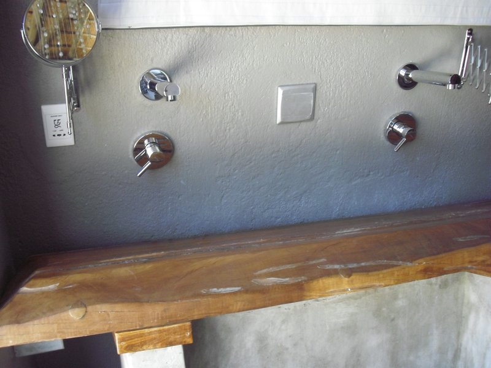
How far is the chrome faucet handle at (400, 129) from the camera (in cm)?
175.6
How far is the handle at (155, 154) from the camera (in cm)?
152.4
